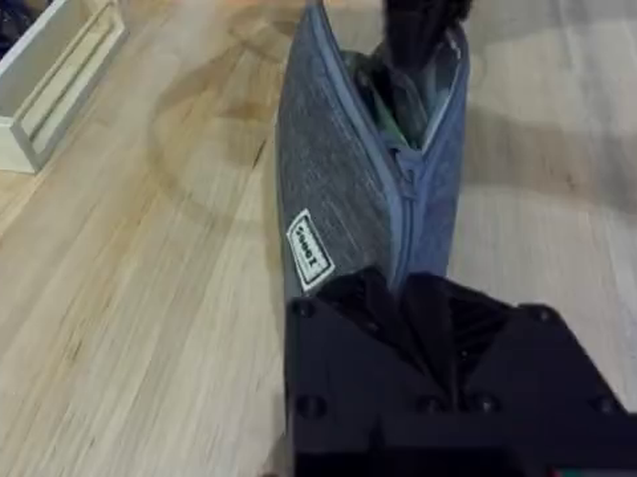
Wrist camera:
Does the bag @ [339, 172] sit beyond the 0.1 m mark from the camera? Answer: yes
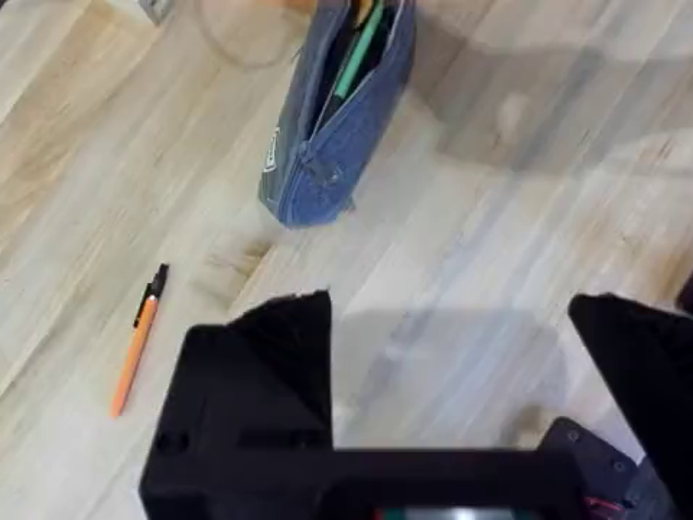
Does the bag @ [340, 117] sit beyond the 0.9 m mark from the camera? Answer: no
